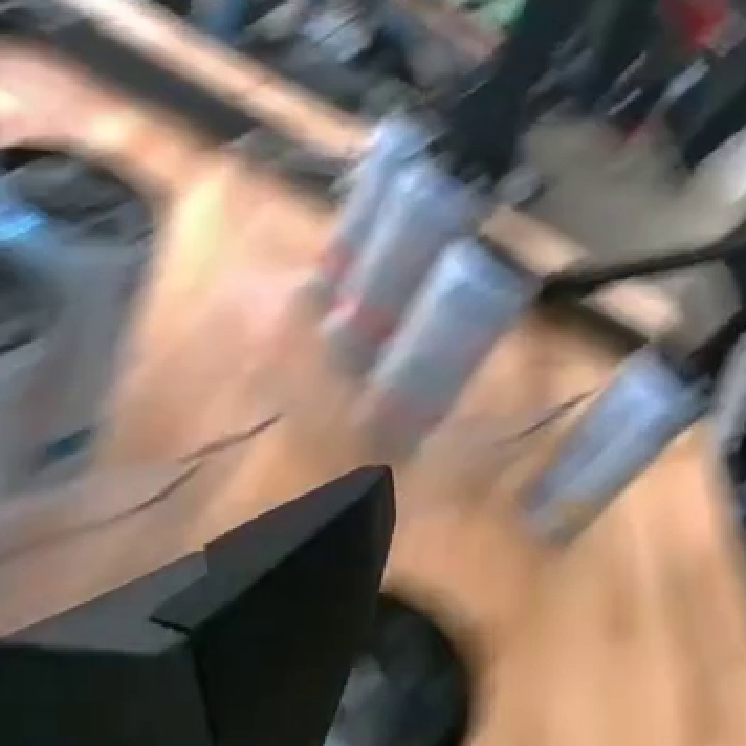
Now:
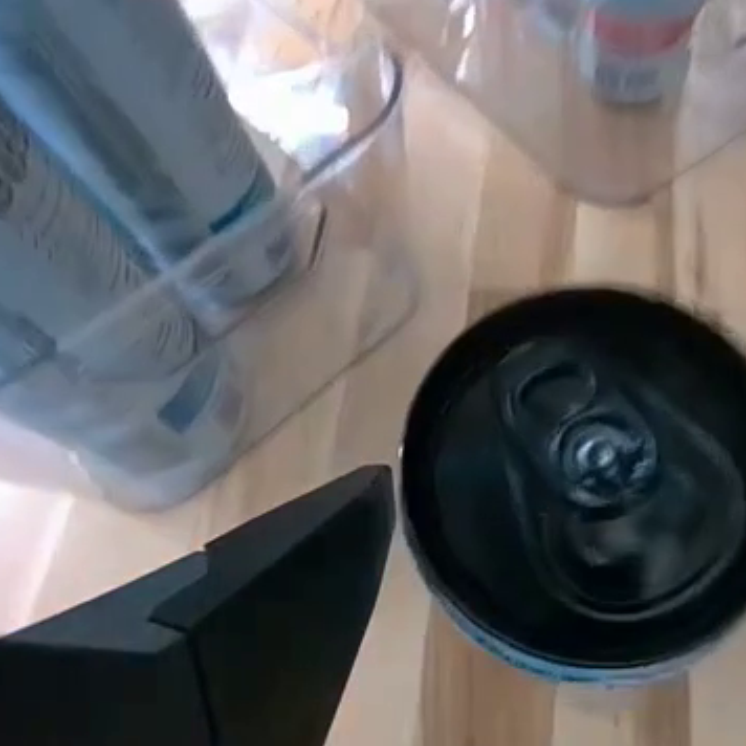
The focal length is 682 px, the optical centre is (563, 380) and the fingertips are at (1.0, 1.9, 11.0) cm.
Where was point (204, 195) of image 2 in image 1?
[59, 426]
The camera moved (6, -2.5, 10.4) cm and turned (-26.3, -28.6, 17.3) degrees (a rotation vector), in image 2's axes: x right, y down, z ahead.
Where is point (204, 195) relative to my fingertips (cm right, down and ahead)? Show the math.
Same point in image 1: (59, 426)
Lens distortion: small
Without the rotation = (59, 426) rotated by (26.3, 28.6, -17.3) degrees = (446, 202)
Disparity in x = 446 - 204 = 242 px
Pixels from centre = 446 - 563 = -117 px
Depth = (focal length · move right - pixels from centre · move ahead) / disparity = (682 · 6 - (-117) · 10.4) / 242 = (4092 - (-1216.8)) / 242 = 5308.8 / 242 = 21.9 cm
Right of the camera ≈ -11.7 cm
Down from the camera ≈ -6.0 cm
Offset = (right, down, depth) - fingertips = (-11.7, -6.0, 21.9) - (1.0, 1.9, 11.0) = (-12.7, -7.9, 10.9) cm
Would closing now pinch that exact spot? no
